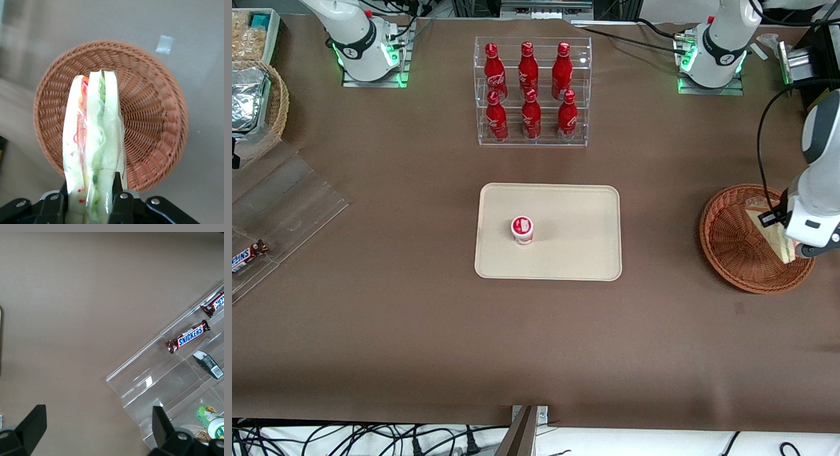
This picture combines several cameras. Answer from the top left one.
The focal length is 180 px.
Input: Work out how much farther the point at (218, 49) lies from the camera than the sandwich seen at (93, 140) does. Answer in a sentence.
Output: The gap is 7.5 in.
Input: From the camera's viewpoint, is the point at (74, 40) closer in than the point at (50, 169)? True or false?
Output: true
Input: How far is it from the point at (50, 169) over to the point at (56, 216)? Answer in a sentence.
Output: My estimate is 15.6 in.
Input: Of the point at (56, 216) and the round orange-brown wicker basket seen at (150, 117), which sits deeper in the scene? Answer in a sentence.
Output: I'd go with the round orange-brown wicker basket seen at (150, 117).
Input: How far does the camera sit from the point at (47, 162)? Tell me briefly.
Output: Depth: 17.6 in.
Input: What is the depth value of the point at (215, 127)? Tell me briefly.
Output: 13.6 in, roughly.
Input: Estimate how far from the lens the point at (86, 186) is. Answer in a sentence.
Output: It's about 4.8 in away.
